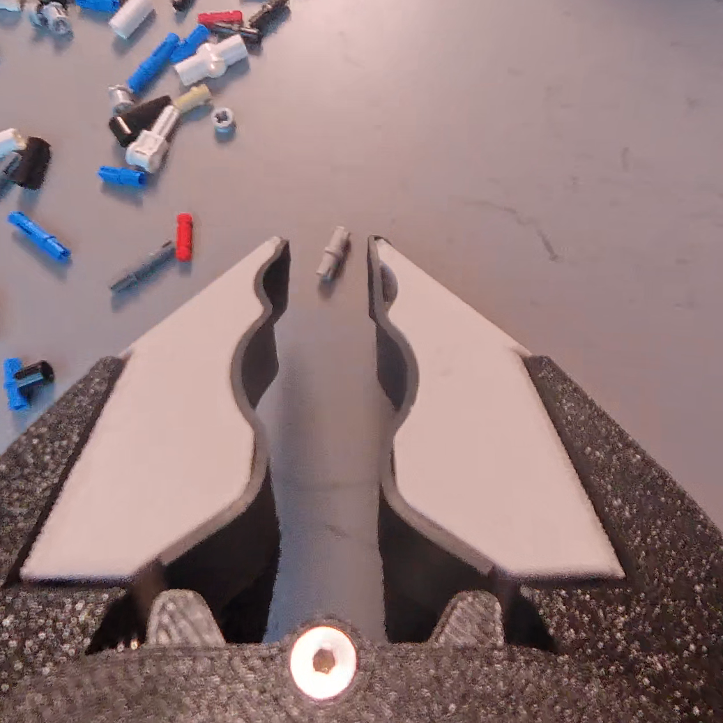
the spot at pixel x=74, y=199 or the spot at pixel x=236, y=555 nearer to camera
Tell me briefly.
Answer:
The spot at pixel x=236, y=555, it seems.
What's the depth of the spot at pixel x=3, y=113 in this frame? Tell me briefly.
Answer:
I'd say 18.2 centimeters.
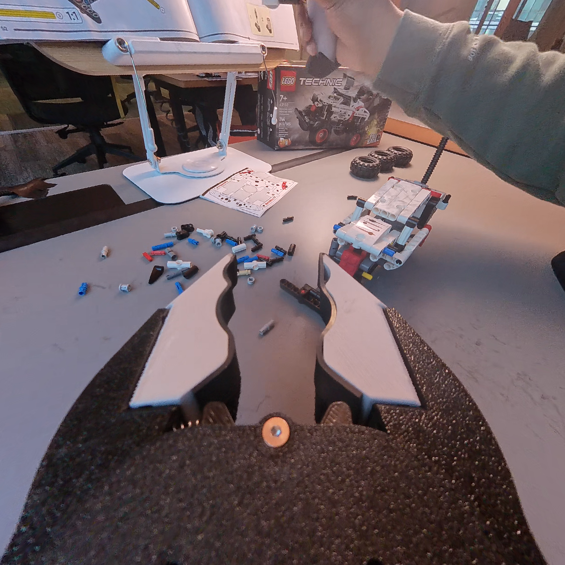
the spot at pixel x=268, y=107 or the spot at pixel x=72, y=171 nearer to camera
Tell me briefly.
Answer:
The spot at pixel x=268, y=107, it seems.
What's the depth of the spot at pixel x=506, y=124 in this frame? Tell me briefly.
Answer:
I'd say 23.4 centimeters.
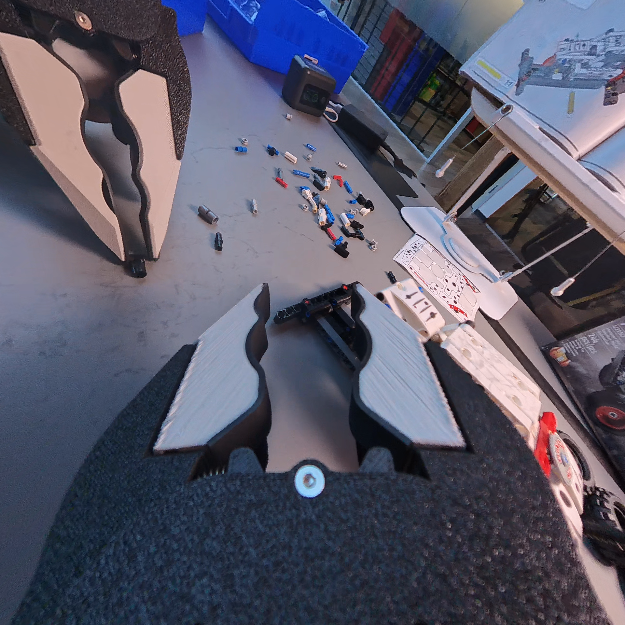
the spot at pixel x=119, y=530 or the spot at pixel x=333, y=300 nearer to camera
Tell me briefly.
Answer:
The spot at pixel x=119, y=530, it seems.
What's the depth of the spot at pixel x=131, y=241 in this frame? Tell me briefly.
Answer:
I'd say 18.0 centimeters.
